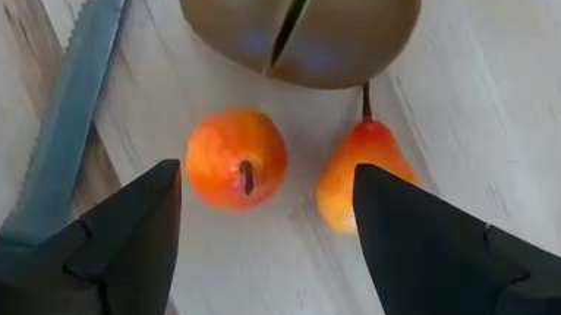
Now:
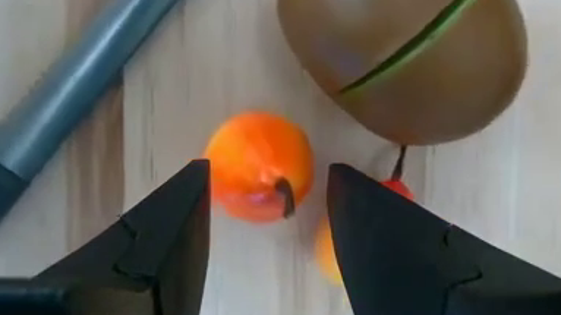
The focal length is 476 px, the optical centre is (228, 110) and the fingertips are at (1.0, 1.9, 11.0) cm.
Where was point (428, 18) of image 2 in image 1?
out of view
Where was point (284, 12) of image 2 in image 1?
[191, 19]
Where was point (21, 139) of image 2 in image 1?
[33, 216]
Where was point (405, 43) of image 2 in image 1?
[292, 4]
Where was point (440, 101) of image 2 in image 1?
[350, 40]
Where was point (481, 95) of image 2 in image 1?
[387, 18]
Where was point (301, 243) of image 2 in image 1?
[312, 210]
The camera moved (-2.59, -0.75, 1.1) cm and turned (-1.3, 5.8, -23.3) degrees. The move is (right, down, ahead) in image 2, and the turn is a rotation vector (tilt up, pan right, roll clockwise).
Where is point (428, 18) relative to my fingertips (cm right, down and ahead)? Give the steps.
In image 1: out of view, so can't triangulate
Estimated depth ≈ 10.4 cm
Right of the camera = (x − centre x) × depth / focal length = (428 − 228) × 10.4 / 476 = 4.4 cm
Down from the camera = (y − centre y) × depth / focal length = (18 − 110) × 10.4 / 476 = -2.0 cm
Offset = (right, down, depth) − fingertips = (4.4, -2.0, 10.4) − (1.0, 1.9, 11.0) = (3.4, -3.9, -0.6) cm
Between the fingers? no
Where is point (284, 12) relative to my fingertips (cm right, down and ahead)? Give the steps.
In image 1: (191, 19)
Lens distortion: small
Without the rotation = (191, 19) rotated by (1.3, -5.8, 23.3) degrees = (185, -10)
Parallax in x = 185 − 284 = -99 px
Pixels from centre = 185 − 228 = -43 px
Depth = (focal length × move right − pixels from centre × move ahead) / parallax = (476 × (-2.59) − (-43) × 1.1) / (-99) = (-1232.84 − (-47.3)) / (-99) = -1185.54 / (-99) = 12.0 cm
Right of the camera = (x − centre x) × depth / focal length = (284 − 228) × 12.0 / 476 = 1.4 cm
Down from the camera = (y − centre y) × depth / focal length = (12 − 110) × 12.0 / 476 = -2.5 cm
Offset = (right, down, depth) − fingertips = (1.4, -2.5, 12.0) − (1.0, 1.9, 11.0) = (0.4, -4.4, 1.0) cm
Between the fingers? no
